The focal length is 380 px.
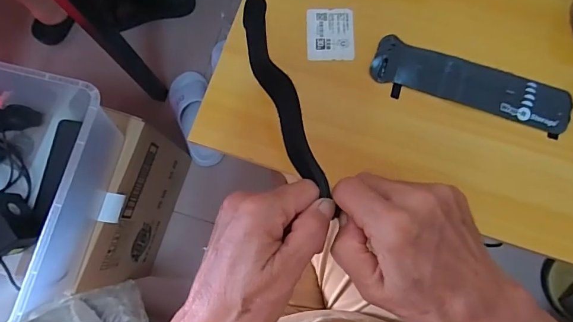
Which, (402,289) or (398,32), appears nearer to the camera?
(402,289)

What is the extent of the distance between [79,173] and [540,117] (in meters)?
0.515

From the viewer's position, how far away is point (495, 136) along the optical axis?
0.374 meters

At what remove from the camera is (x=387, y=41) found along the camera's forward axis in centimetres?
39.5

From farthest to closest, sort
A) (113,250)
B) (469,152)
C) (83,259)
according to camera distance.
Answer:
(113,250) → (83,259) → (469,152)

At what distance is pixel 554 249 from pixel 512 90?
15.9 cm

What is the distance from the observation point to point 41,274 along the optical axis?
0.445 m

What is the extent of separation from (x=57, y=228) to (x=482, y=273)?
0.447 meters

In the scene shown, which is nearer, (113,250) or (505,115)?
(505,115)

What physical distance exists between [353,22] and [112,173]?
42.2 cm

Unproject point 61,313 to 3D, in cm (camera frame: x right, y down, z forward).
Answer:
(-37.9, 25.7, 65.8)

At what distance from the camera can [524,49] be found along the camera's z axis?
0.404 m

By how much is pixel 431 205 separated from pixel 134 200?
0.575 metres

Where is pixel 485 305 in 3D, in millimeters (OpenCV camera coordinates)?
(106, 77, 204)

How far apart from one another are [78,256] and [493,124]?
0.554 m

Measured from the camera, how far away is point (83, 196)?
514mm

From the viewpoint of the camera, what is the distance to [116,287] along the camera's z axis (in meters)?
0.721

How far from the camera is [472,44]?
40.1 cm

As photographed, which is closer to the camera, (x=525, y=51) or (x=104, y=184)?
(x=525, y=51)

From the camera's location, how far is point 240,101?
1.290 feet

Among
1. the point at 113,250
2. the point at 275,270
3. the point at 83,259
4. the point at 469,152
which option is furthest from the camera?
the point at 113,250

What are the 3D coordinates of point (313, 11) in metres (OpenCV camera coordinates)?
(0.029, -0.159, 0.409)

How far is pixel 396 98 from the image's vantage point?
15.26 inches
